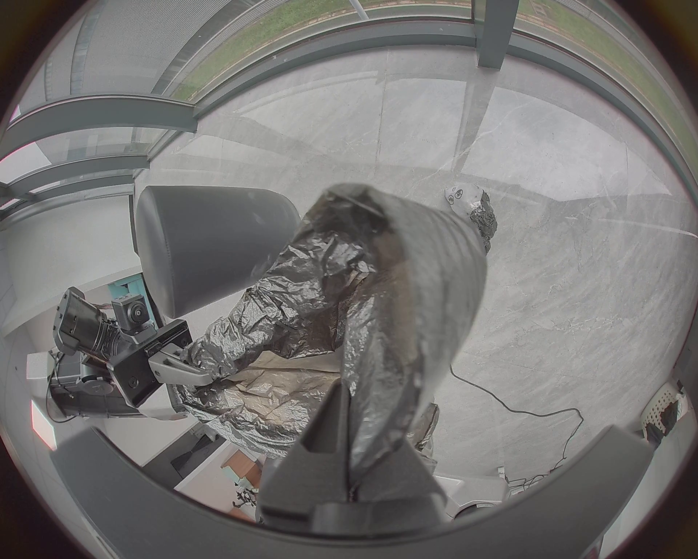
**how much behind the point at <224, 193> is the point at <253, 241>
Options: 30cm | 8cm | 12cm | 19cm**
8cm

**Find the depth of the point at <445, 167>.
Options: 18cm | 41cm**
41cm

**What depth does the camera see the point at <325, 137> at?
Options: 98cm | 52cm | 186cm | 28cm**
52cm

**How far off is the point at <482, 225> from whoever took this picture?
Options: 36cm | 50cm**
36cm

